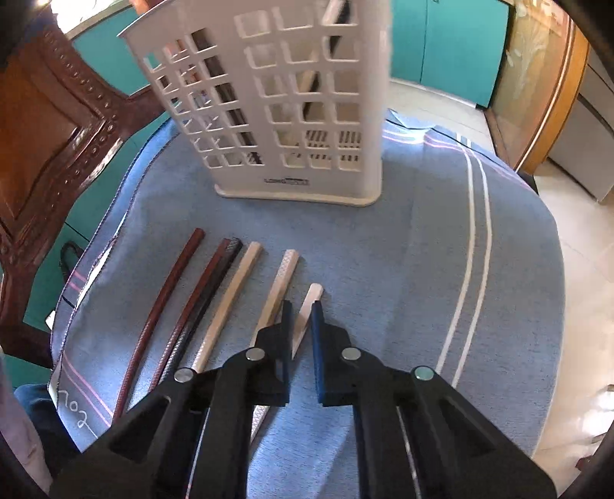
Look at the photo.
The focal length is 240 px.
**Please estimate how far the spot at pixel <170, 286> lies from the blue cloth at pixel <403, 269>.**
15.5 cm

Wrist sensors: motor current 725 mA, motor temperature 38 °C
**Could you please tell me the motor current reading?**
The motor current reading is 725 mA.

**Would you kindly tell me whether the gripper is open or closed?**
Open

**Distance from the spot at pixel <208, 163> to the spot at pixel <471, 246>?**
About 19.1 cm apart.

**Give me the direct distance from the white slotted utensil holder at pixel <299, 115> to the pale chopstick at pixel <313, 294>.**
Close to 9.7 cm.

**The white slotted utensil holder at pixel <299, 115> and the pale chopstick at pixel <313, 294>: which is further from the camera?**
The pale chopstick.

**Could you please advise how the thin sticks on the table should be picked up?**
Gently, gripping across the middle

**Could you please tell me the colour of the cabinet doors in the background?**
Teal

